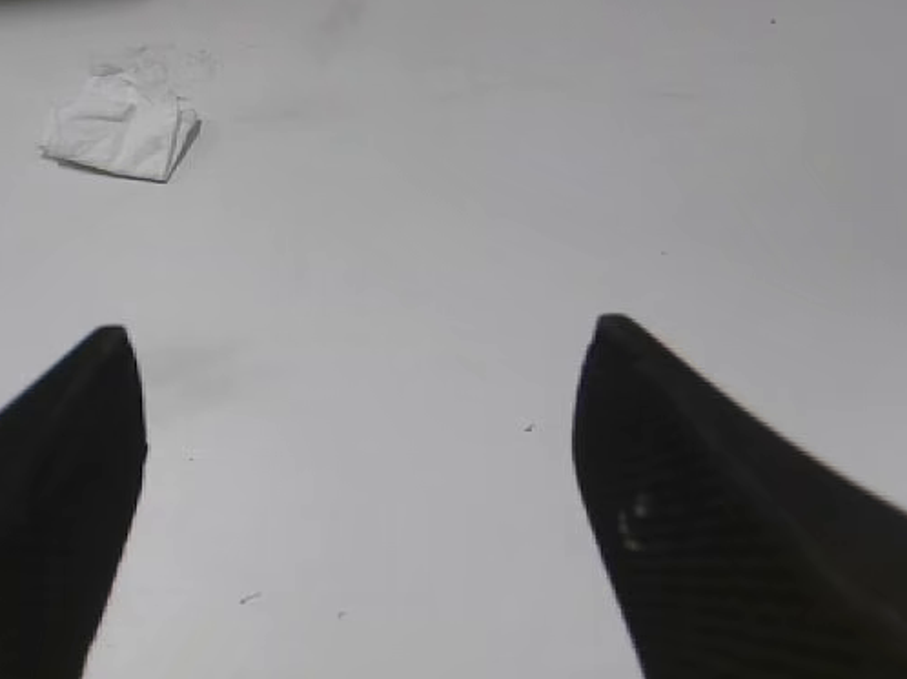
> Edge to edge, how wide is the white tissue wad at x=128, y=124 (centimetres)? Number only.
5.9
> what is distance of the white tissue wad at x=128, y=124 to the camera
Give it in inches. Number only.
16.8
